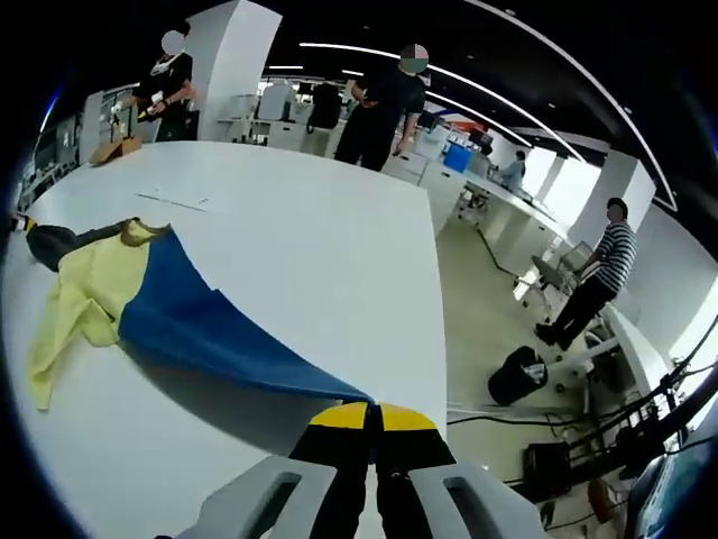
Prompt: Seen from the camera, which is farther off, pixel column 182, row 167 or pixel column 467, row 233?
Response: Looks like pixel column 467, row 233.

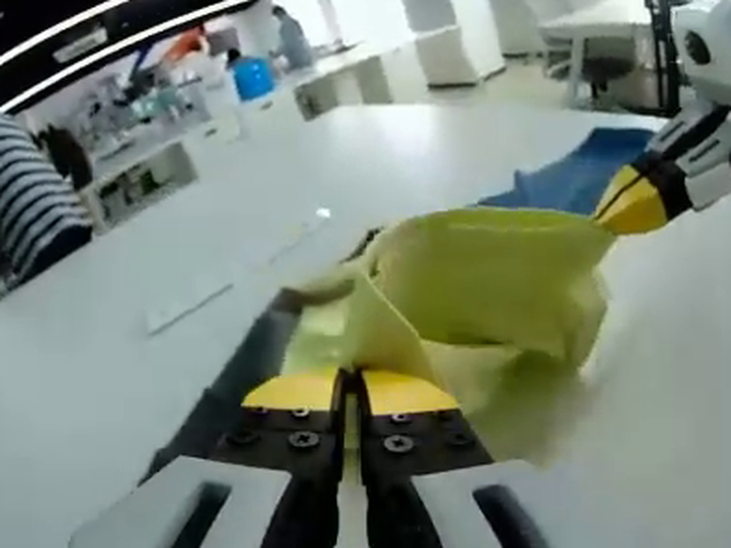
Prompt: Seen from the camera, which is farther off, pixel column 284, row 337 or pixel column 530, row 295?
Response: Looks like pixel column 284, row 337.

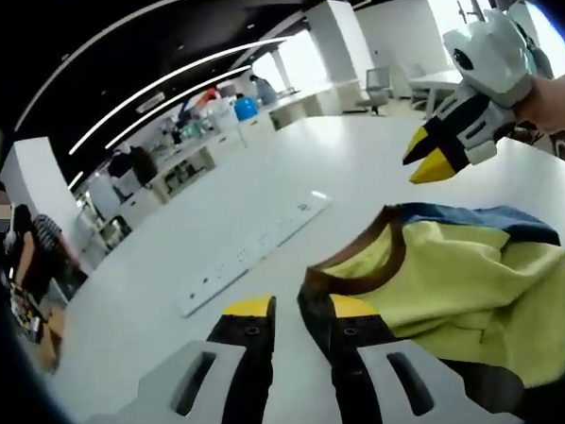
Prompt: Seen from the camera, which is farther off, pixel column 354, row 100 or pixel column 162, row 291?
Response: Looks like pixel column 354, row 100.

